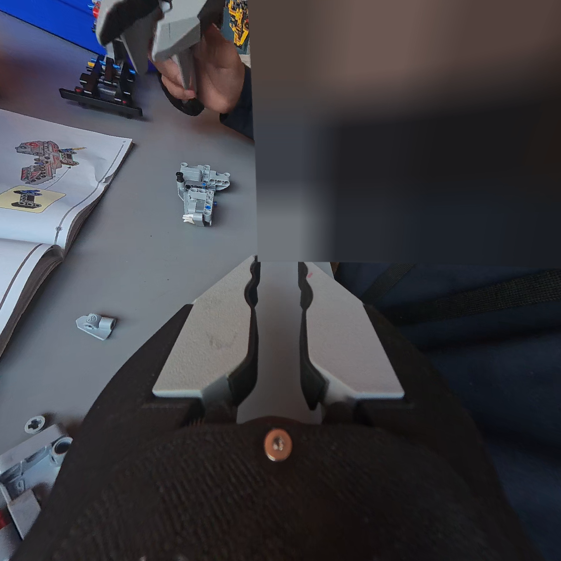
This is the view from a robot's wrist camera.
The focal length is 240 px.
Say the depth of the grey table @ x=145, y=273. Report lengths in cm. I'd estimate 19.0 centimeters.
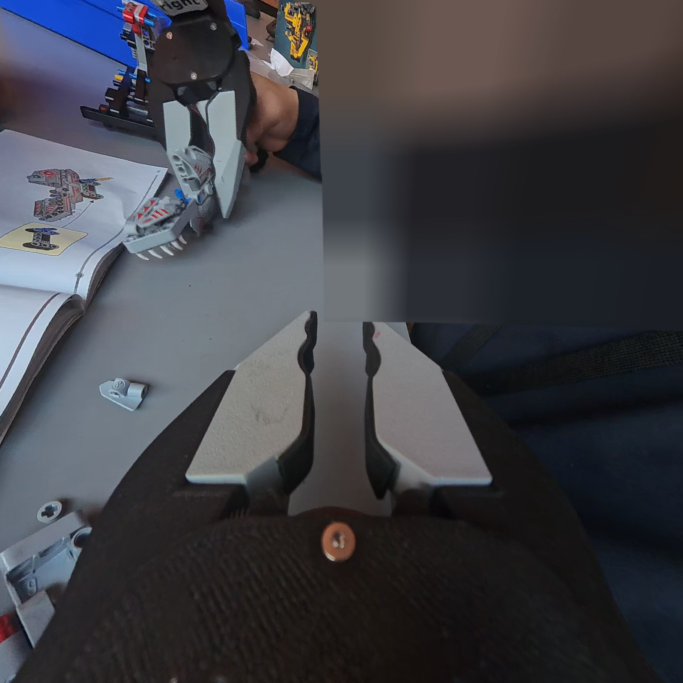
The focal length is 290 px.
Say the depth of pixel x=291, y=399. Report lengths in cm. I'd estimate 8.3 centimeters.
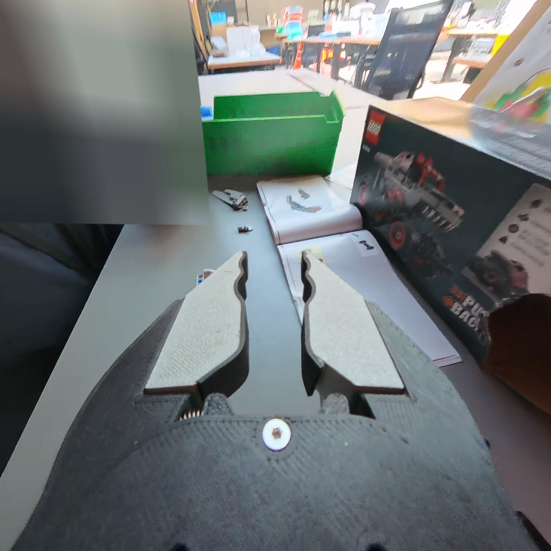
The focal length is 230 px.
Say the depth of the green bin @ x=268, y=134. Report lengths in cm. I'd estimate 40.5 centimeters.
